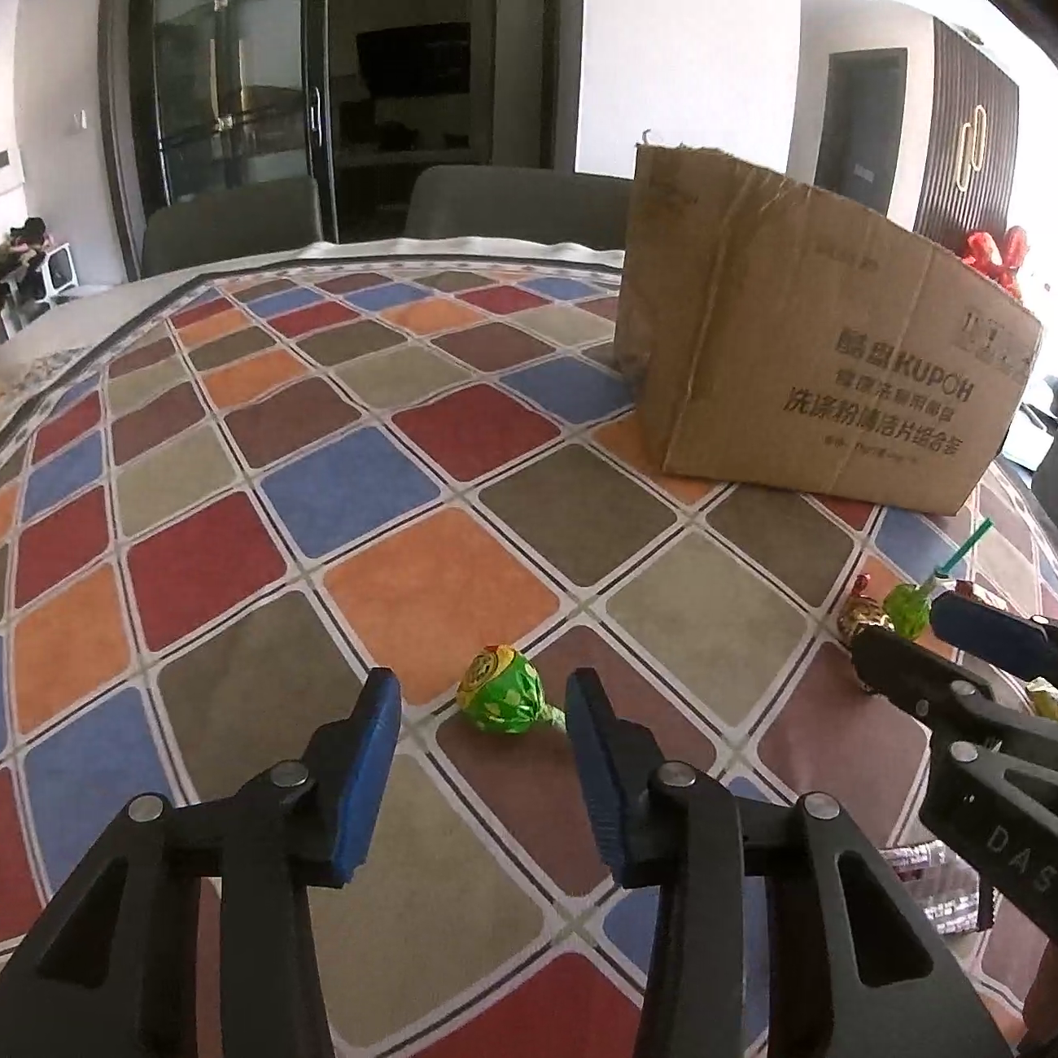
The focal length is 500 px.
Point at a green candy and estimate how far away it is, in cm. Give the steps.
Location: (503, 699)
Edges: (477, 655), (524, 731)
Size in the image = √((524 - 477)² + (731 - 655)²) = 89 px
Actual size ≈ 2.5 cm
Distance = focal length × actual size / size in the image = 500 × 2.5 / 89 = 14.0 cm
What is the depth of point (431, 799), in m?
0.130
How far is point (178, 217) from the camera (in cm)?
62.1
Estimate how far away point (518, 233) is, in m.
0.585
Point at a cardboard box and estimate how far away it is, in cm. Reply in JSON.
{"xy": [815, 347], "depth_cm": 16.1}
